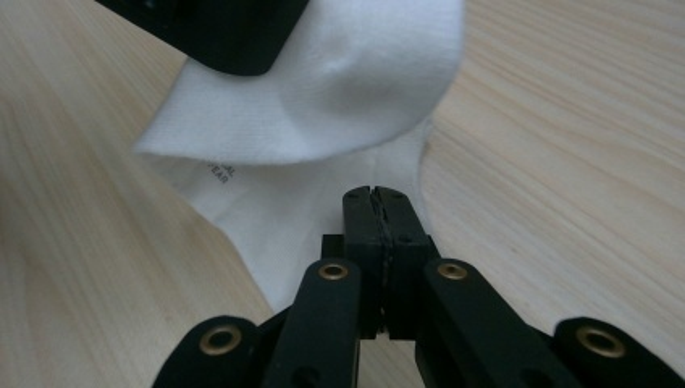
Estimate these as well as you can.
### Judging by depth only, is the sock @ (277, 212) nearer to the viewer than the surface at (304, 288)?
No.

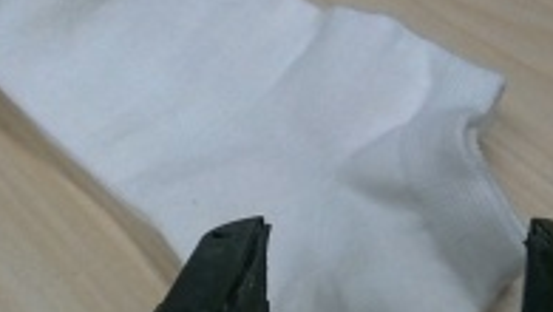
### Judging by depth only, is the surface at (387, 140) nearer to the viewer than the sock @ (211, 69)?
Yes.

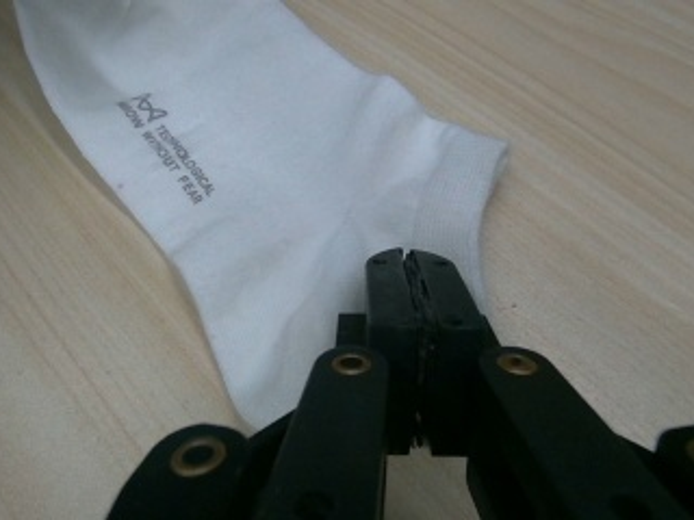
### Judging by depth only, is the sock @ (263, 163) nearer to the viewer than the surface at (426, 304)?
No.

